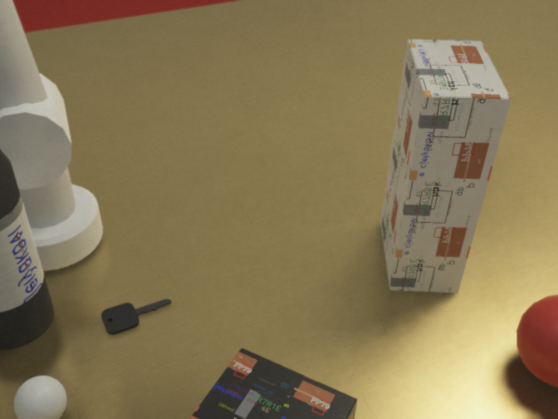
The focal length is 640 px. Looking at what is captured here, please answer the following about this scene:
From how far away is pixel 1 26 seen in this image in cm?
42.4

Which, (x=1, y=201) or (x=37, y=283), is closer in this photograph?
(x=1, y=201)

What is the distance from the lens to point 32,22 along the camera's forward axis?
2.670m

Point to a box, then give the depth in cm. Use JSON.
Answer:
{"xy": [440, 162], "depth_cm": 44.5}

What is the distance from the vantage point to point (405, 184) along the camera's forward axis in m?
0.470

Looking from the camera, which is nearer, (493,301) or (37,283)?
(37,283)

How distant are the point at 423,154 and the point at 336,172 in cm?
21.8

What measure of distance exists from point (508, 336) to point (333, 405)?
17.2 cm

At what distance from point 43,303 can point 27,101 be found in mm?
150

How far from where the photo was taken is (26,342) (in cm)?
47.2

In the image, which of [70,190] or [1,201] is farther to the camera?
[70,190]

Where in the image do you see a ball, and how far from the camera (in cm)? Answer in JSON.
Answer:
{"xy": [40, 399], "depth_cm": 40.1}

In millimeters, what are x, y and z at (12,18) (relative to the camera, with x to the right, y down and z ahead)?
(-182, -131, 432)

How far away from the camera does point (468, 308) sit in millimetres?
511

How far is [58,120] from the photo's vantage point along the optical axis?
469mm

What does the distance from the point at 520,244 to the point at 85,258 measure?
1.262 ft

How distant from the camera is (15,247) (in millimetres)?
426

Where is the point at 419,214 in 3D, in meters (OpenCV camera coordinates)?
(0.104, 0.004, 0.474)

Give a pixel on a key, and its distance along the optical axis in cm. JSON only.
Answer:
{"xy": [127, 316], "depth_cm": 49.3}

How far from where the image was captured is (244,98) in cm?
77.5
